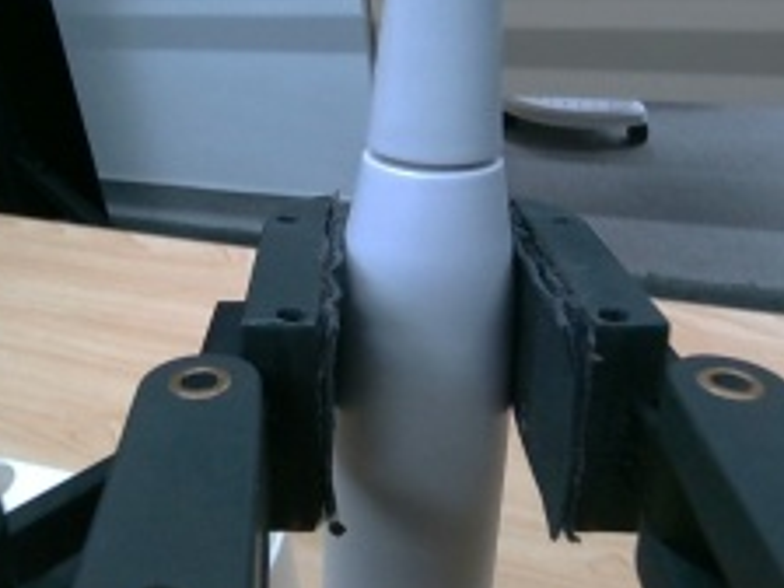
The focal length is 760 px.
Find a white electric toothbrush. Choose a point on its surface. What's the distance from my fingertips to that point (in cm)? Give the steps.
Where the fingertips would meet: pixel (412, 257), depth ≈ 11.2 cm
White electric toothbrush: pixel (421, 379), depth ≈ 9.0 cm
Forward = object depth - fingertip depth = 9.0 - 11.2 = -2.2 cm
Right of the fingertips ≈ -0.1 cm
Down from the fingertips ≈ 1.3 cm
Straight-line distance = sqrt(forward^2 + right^2 + down^2) = sqrt((-2.2)^2 + (-0.1)^2 + 1.3^2) = 2.6 cm
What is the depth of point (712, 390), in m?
0.068
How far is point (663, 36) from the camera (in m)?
1.264
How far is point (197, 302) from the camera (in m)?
0.493
